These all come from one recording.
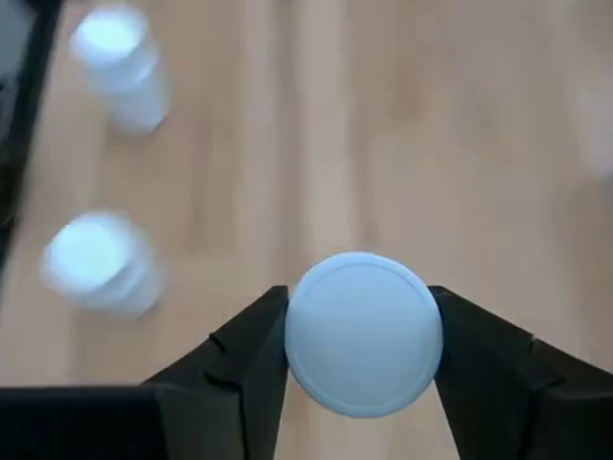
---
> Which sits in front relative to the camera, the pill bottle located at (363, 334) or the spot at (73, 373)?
pill bottle located at (363, 334)
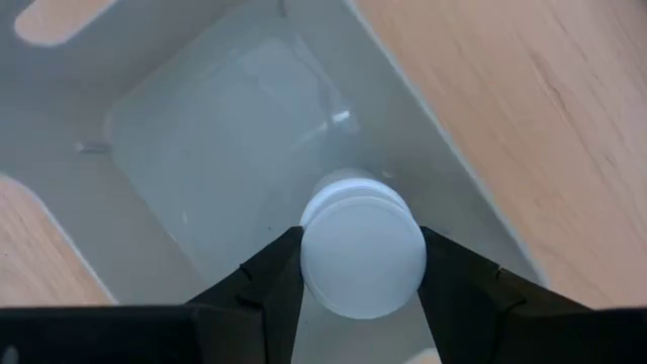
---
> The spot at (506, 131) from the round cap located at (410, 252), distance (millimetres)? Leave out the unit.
125
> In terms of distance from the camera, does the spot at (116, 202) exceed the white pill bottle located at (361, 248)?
Yes.
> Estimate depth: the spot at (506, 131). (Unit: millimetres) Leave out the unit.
178
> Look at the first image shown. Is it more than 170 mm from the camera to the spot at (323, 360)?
No.
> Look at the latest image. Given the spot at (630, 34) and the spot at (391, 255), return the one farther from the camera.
spot at (630, 34)
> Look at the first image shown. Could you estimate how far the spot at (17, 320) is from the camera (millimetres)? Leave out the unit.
239
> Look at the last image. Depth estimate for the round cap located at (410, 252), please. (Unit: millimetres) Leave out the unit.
90
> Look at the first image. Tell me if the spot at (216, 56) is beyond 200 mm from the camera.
Yes.
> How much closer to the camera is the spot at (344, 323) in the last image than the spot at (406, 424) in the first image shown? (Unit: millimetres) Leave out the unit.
68
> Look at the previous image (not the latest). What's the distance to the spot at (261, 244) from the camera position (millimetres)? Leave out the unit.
274
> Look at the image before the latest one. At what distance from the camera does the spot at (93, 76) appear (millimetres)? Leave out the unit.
245
